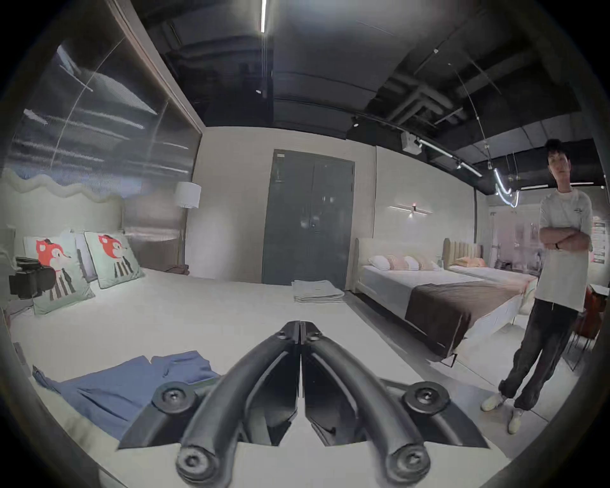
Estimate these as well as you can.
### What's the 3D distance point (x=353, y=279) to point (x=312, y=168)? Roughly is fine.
7 ft.

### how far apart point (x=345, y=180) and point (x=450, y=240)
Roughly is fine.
9 ft.

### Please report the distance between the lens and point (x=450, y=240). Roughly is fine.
11 ft.

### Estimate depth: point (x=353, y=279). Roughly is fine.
10 ft.

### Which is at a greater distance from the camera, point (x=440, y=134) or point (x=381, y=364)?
Point (x=440, y=134).

